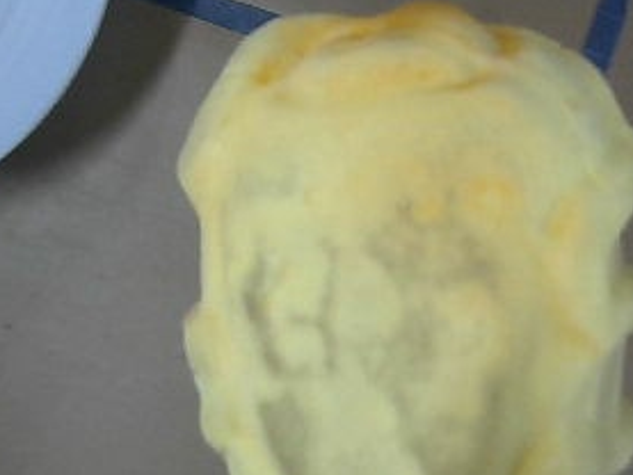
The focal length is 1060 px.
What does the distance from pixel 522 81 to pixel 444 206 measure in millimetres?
21

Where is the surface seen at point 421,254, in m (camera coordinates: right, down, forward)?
(0.014, 0.002, 0.143)

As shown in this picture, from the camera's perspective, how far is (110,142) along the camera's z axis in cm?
36.2

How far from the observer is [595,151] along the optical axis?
143 millimetres

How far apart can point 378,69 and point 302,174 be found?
0.018 m

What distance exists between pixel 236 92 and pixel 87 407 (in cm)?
24.1

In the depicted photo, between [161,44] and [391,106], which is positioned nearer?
[391,106]

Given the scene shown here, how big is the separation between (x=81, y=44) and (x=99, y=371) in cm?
11.3

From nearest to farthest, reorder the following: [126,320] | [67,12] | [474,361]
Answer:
[474,361] → [67,12] → [126,320]

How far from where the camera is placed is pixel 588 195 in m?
0.142

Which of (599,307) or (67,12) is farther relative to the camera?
(67,12)

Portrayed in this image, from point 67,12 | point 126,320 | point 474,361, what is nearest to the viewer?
point 474,361

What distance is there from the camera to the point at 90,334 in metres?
0.371

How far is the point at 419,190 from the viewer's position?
144 mm

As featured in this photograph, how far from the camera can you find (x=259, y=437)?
0.154 m

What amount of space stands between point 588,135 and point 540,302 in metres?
0.024

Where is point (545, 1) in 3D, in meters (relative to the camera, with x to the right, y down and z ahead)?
(0.073, -0.076, 0.334)

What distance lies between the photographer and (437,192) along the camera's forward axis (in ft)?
0.470

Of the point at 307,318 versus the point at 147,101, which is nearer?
the point at 307,318

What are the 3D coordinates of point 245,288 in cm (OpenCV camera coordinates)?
(-1.0, 0.7, 15.4)

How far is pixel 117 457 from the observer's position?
374 mm

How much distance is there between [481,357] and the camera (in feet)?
0.461
